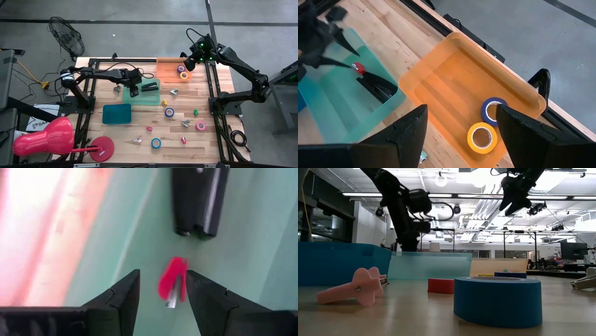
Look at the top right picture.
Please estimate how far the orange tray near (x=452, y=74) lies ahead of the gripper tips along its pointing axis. 281 mm
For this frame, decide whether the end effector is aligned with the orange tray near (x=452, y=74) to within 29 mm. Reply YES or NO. NO
